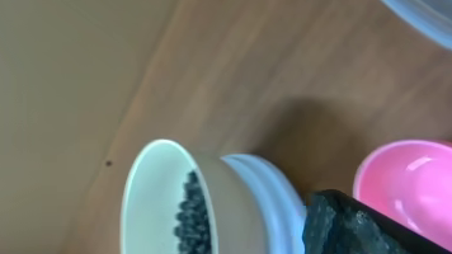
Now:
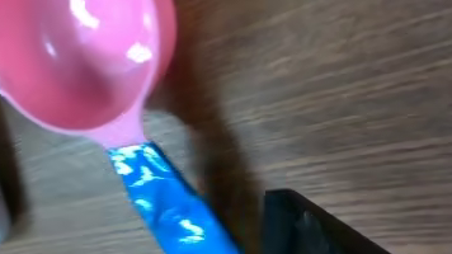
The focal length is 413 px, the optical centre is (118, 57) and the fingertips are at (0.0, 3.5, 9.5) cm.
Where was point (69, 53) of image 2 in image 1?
[429, 227]
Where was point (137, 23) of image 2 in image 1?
out of view
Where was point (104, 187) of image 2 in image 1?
out of view
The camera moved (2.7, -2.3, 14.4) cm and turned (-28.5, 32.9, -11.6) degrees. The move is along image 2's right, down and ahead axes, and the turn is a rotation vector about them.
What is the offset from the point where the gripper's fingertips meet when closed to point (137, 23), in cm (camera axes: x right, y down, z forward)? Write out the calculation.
Same point in image 1: out of view, so can't triangulate
Depth: about 15.7 cm
Right of the camera = (x - centre x) * depth / focal length = (137 - 118) * 15.7 / 413 = 0.7 cm
Down from the camera = (y - centre y) * depth / focal length = (23 - 57) * 15.7 / 413 = -1.3 cm
Offset = (right, down, depth) - fingertips = (0.7, -1.3, 15.7) - (0.0, 3.5, 9.5) = (0.7, -4.8, 6.2) cm
Between the fingers? no
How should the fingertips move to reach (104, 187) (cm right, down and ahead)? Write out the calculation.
Same point in image 1: out of view, so can't triangulate
Depth: about 17.8 cm
Right of the camera = (x - centre x) * depth / focal length = (104 - 118) * 17.8 / 413 = -0.6 cm
Down from the camera = (y - centre y) * depth / focal length = (187 - 57) * 17.8 / 413 = 5.6 cm
Offset = (right, down, depth) - fingertips = (-0.6, 5.6, 17.8) - (0.0, 3.5, 9.5) = (-0.6, 2.1, 8.3) cm
Between the fingers? no
